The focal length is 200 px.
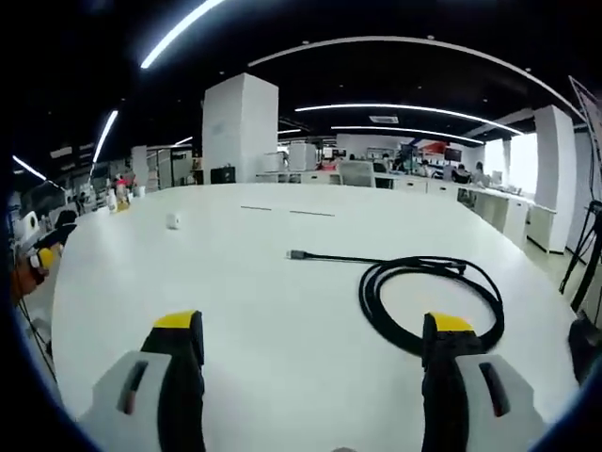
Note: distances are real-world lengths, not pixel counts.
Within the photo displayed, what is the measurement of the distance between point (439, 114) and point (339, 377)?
5873 millimetres

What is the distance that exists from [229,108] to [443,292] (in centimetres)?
365.3

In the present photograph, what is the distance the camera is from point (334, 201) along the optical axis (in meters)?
0.652

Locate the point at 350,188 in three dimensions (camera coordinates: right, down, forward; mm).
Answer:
(185, -199, 939)

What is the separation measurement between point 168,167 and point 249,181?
18.035ft

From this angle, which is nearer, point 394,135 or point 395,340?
point 395,340

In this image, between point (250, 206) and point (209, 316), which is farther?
point (250, 206)

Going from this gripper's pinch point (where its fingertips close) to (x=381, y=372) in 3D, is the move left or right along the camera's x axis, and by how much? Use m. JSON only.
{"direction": "right", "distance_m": 0.035}

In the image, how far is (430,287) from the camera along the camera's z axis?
0.189 meters

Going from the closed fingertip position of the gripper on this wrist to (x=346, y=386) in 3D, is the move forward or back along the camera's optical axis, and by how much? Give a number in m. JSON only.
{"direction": "back", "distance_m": 0.032}

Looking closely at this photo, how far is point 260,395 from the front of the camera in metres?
0.088

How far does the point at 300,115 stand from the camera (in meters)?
5.277

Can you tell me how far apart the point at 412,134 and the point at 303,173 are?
4.359m

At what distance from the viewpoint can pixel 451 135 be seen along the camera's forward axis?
427.5 centimetres

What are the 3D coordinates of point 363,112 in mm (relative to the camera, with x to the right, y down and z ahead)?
(1453, -3329, 4807)

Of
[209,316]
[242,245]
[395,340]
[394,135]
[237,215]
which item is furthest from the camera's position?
[394,135]

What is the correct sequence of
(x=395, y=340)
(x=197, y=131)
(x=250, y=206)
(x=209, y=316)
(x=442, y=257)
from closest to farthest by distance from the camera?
(x=395, y=340) < (x=209, y=316) < (x=442, y=257) < (x=250, y=206) < (x=197, y=131)

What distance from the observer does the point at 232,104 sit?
2.655m

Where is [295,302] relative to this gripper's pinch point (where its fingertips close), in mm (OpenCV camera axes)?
(-27, 14, 53)

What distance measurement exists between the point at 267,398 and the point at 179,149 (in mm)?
8077

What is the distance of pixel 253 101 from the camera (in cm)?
280.1

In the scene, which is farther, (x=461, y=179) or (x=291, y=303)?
(x=461, y=179)

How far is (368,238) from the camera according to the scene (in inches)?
13.15

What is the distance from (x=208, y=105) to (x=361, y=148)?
4.341 meters

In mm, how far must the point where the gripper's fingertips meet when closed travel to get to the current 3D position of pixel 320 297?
63

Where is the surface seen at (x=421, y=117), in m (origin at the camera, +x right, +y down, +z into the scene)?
(3.067, -3.155, 4.295)

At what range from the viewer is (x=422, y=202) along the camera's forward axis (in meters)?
0.659
